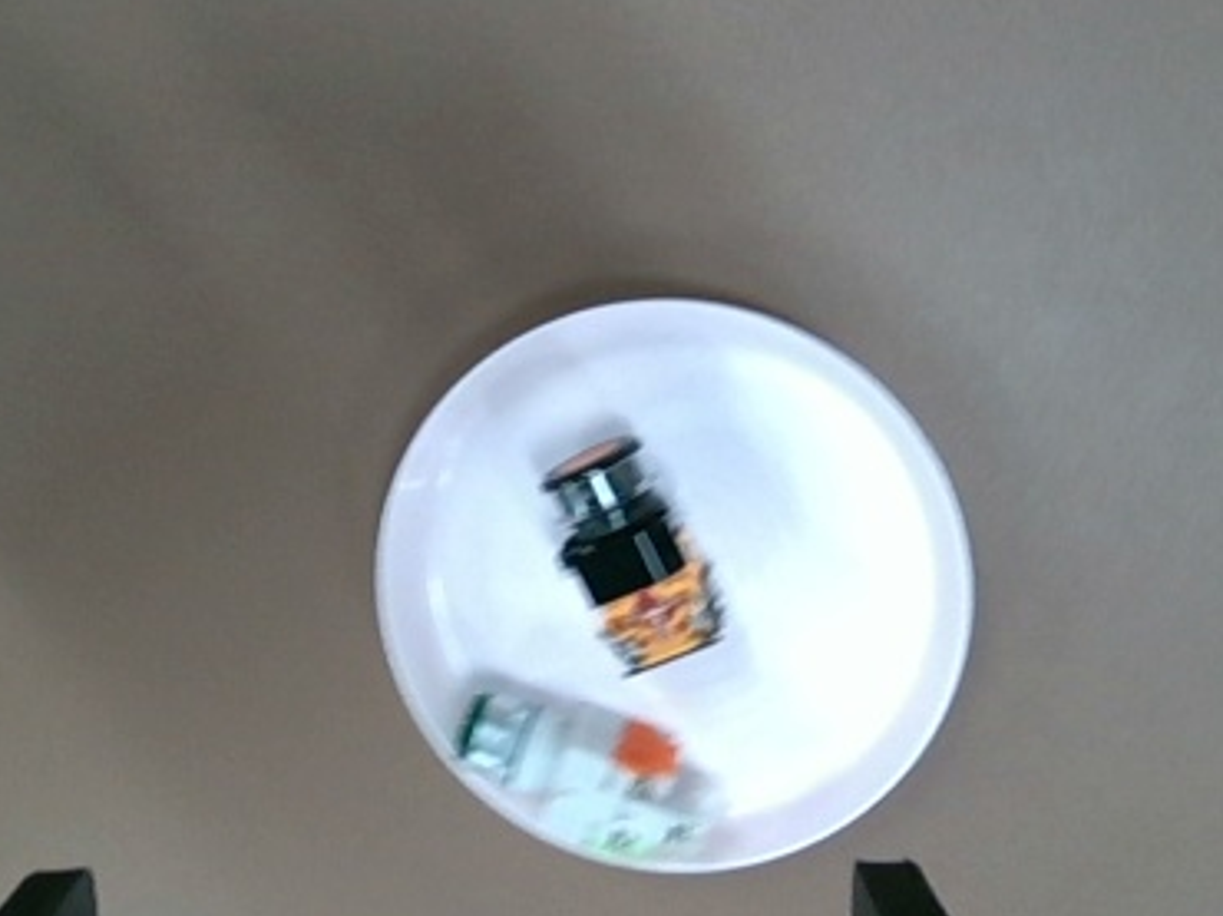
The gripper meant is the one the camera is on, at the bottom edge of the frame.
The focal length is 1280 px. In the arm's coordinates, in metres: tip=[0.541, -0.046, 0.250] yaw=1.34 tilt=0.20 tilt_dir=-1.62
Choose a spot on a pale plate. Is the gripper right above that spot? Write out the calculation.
Pale plate: pixel (798, 474)
Going straight down, the gripper lands at: (675, 488)
Offset right in the picture ~ 0.038 m
Offset up in the picture ~ 0.006 m
Picture right, in the arm's axes = (cos(yaw), sin(yaw)) = (cos(1.34), sin(1.34)) = (0.229, 0.973)
Picture up, in the arm's axes = (-sin(yaw), cos(yaw)) = (-0.973, 0.229)
Move = offset right * picture right + offset up * picture up = 0.038 * (0.229, 0.973) + 0.006 * (-0.973, 0.229) = (0.003, 0.038) m
Target = tip + move = (0.541, -0.046) + (0.003, 0.038) = (0.544, -0.008) m
Length of the move = sqrt(0.003**2 + 0.038**2) = 0.038 m
Lined up (within 0.02 m)? 0.038 >= 0.02, so no
